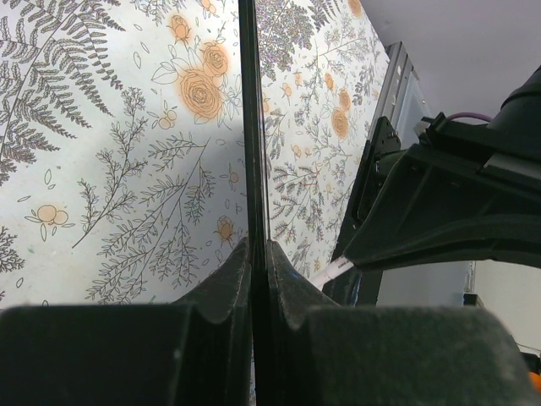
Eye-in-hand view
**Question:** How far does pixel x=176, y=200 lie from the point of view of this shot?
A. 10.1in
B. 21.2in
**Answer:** A

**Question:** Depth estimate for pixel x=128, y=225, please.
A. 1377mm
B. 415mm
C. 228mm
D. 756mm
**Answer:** C

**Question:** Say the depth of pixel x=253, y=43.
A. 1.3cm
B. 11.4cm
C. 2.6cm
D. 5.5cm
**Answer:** B

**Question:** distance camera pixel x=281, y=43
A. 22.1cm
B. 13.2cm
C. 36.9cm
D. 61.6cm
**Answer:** C

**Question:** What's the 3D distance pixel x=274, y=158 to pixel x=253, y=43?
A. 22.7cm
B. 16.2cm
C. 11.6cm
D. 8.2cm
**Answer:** A

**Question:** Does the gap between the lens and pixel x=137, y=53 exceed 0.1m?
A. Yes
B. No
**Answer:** A

